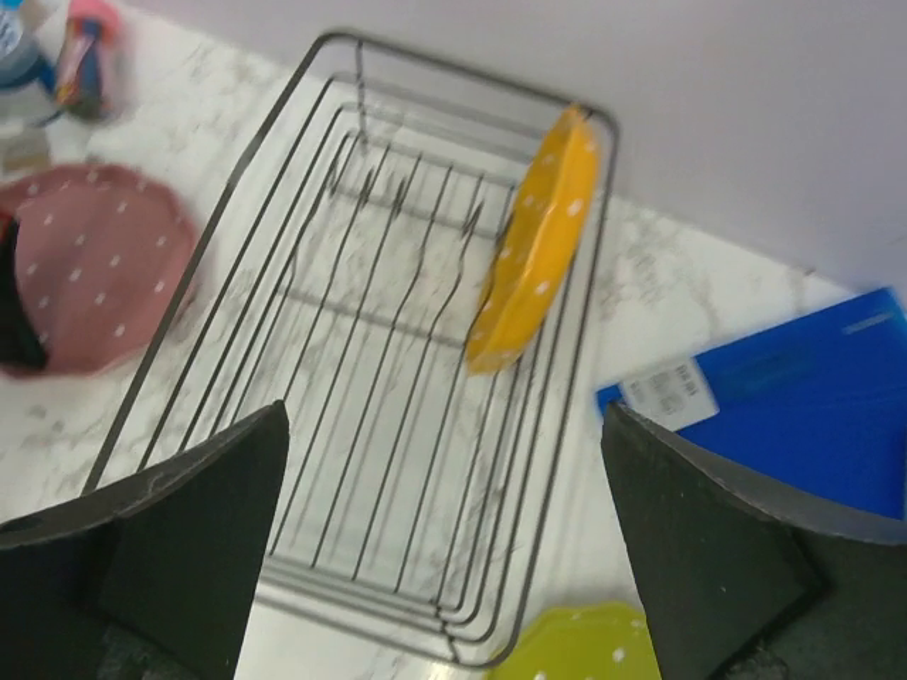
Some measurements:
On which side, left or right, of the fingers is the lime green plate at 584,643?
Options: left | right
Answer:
right
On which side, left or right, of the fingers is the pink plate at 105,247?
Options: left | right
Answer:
left
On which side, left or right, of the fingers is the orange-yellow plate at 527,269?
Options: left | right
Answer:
right
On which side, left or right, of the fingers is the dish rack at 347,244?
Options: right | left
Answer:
left
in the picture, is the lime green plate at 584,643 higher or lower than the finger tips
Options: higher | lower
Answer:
lower
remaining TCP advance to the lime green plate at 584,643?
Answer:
0.9 cm.
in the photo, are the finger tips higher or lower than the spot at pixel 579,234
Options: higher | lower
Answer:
lower
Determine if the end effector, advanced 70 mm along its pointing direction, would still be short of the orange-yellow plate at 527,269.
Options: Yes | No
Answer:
Yes
